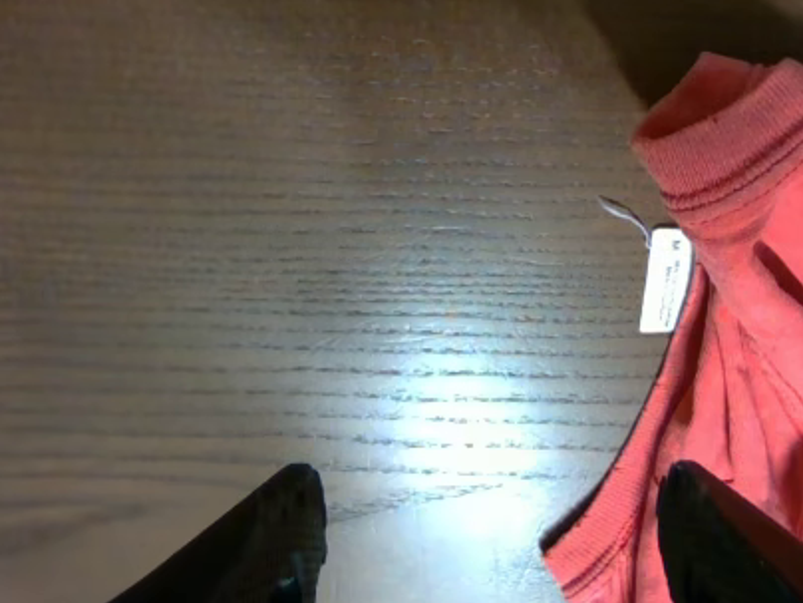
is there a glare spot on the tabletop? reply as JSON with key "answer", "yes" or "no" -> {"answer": "yes"}
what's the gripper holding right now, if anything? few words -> nothing, jaws are open
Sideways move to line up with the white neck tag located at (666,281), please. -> 50 mm right
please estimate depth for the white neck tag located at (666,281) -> 185 mm
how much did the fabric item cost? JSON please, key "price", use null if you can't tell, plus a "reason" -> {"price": null, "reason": "can't tell the price from the photo"}
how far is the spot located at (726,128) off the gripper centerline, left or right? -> 47 mm right
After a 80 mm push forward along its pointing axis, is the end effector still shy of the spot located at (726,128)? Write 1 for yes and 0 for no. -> 0
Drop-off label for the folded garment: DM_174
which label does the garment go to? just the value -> DM_174
